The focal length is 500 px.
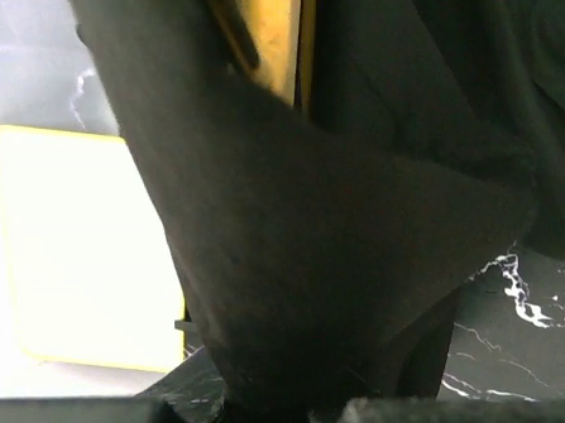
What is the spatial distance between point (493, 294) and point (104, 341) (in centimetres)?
46.0

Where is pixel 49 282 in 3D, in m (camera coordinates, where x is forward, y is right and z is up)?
(0.586, -0.280, -0.085)

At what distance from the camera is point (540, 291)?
0.38m

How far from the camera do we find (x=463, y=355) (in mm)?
430

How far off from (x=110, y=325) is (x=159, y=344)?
6.5 cm

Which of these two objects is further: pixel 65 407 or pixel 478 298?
pixel 478 298

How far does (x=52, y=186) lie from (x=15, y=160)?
0.149 ft

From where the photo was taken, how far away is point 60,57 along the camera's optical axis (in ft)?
1.85

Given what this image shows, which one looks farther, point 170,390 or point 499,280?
point 499,280

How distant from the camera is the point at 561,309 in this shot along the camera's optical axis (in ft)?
1.23

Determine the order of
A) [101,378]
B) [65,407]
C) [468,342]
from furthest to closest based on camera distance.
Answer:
[101,378]
[468,342]
[65,407]

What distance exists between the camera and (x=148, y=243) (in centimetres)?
56.5

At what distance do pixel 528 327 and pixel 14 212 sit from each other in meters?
0.54

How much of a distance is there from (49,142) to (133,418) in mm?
558

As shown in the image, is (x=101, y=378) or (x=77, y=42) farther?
(x=101, y=378)

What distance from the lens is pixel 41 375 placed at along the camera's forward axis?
63.8cm

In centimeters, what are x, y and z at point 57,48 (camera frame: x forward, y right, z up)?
(55.8, -25.0, 18.1)

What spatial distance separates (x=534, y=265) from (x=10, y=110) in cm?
53.2

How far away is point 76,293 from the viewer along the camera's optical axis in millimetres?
591

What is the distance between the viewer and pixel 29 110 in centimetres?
55.2

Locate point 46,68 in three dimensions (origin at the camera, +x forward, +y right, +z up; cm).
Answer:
(55.4, -26.1, 15.7)

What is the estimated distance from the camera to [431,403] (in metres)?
0.03

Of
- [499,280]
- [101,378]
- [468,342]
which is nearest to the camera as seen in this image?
[499,280]
